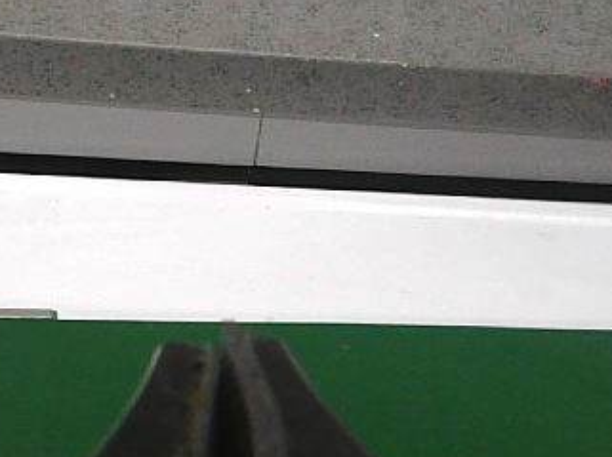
Does the camera see the surface at x=458, y=115 from a shorter distance than the surface at x=140, y=307? Answer: no
The surface at x=191, y=46 — depth, in centimetres? No need to be exact. Answer: 52
camera to the surface at x=508, y=282 distance pls
(Unit: centimetres) No need to be exact. Answer: 55
depth of the surface at x=29, y=44
(Unit: centimetres) No need to be exact. Answer: 50
